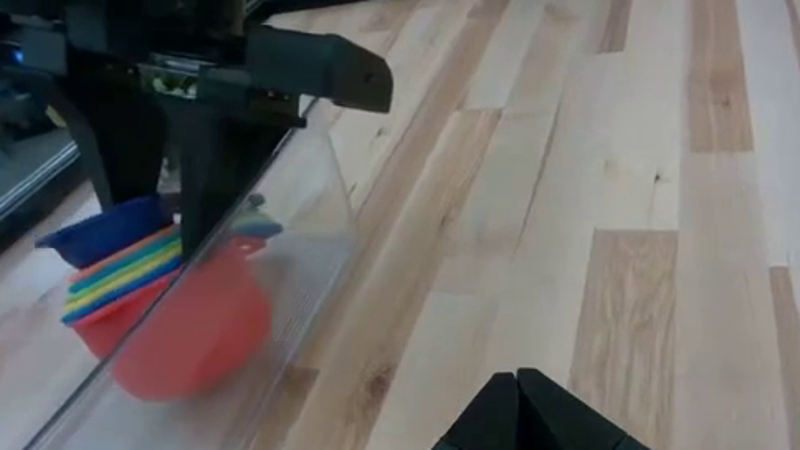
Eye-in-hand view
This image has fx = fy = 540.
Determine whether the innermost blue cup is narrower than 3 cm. Yep.
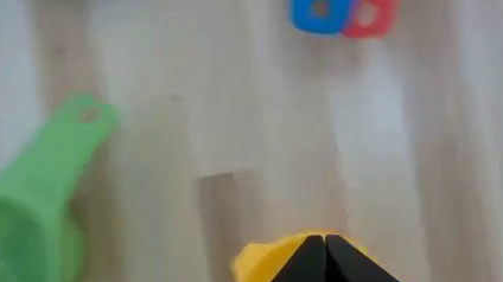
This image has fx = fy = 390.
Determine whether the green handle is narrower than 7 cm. Yep.
